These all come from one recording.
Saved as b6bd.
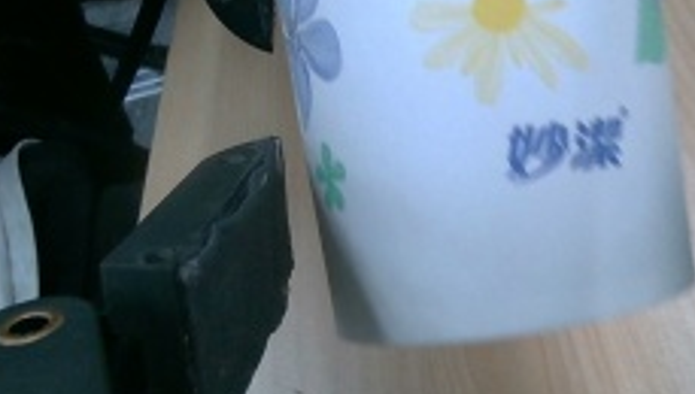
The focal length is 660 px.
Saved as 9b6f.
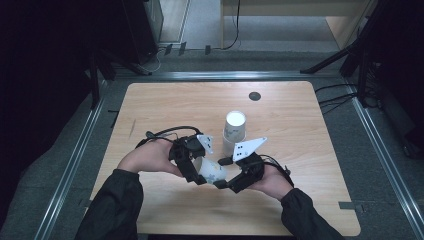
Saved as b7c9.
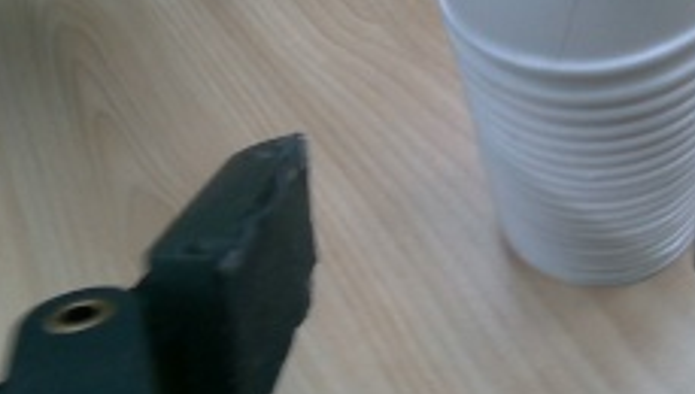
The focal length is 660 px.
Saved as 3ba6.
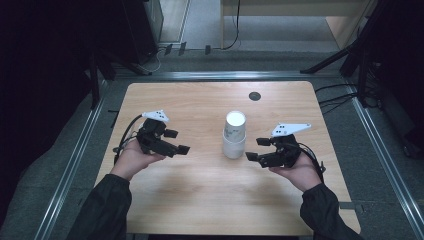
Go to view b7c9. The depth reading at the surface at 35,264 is 29.4 cm.
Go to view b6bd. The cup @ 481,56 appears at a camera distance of 7.8 cm.
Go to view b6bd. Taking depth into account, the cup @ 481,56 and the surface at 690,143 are 16.2 cm apart.
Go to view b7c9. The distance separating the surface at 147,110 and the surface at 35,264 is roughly 8.2 cm.
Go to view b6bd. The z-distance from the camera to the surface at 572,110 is 7.8 cm.
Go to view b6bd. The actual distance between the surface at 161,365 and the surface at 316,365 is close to 14.2 cm.
